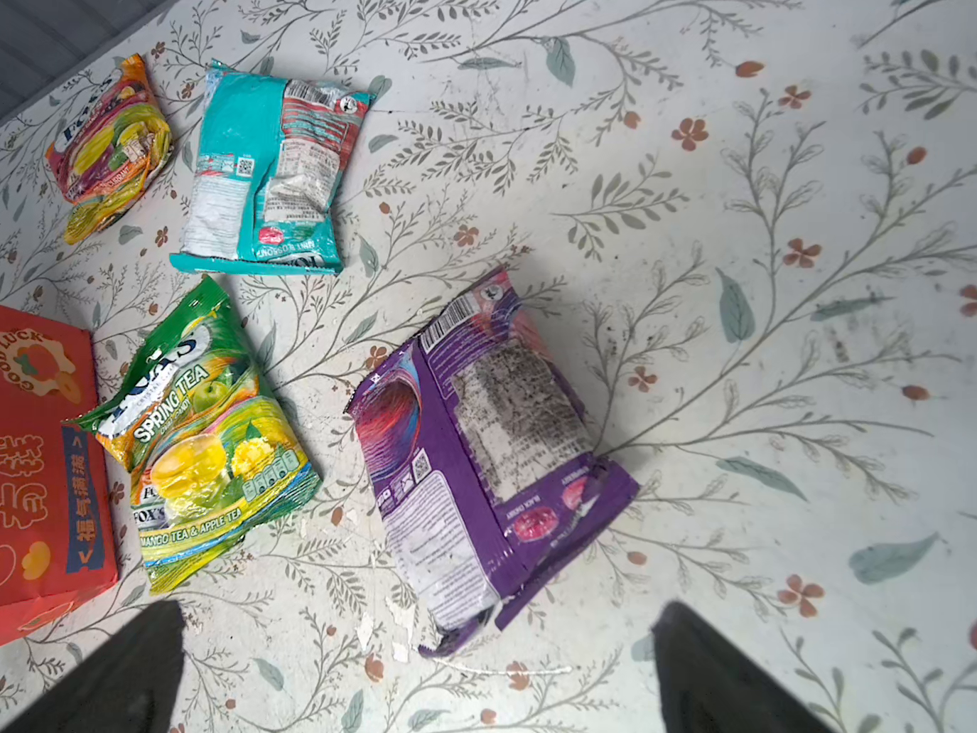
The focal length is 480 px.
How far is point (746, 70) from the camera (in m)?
0.248
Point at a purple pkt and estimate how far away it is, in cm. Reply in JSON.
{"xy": [497, 494], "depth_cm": 20.5}
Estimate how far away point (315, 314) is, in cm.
33.2
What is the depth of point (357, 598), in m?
0.280
